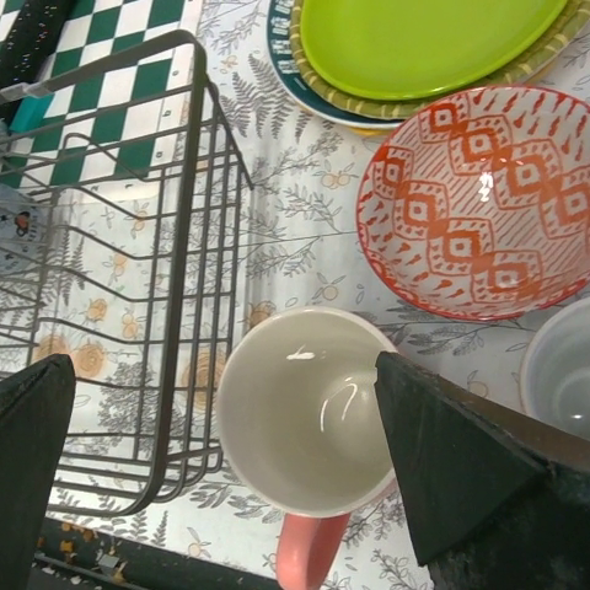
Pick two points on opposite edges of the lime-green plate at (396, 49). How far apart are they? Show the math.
Actual span ~ 12.1 cm
Opposite edges: (305, 50), (524, 50)
Span in the image = 524 - 305 = 219 px
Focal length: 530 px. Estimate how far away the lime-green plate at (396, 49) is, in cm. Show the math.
Distance from the camera = focal length * actual span / span in the image = 530 * 12.1 / 219 = 29.3 cm
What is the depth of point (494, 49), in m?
0.272
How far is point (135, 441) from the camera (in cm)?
35.8
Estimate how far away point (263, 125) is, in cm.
38.4
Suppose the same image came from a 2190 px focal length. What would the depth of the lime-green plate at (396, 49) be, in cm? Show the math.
Distance from the camera = focal length * actual span / span in the image = 2190 * 12.1 / 219 = 121.0 cm
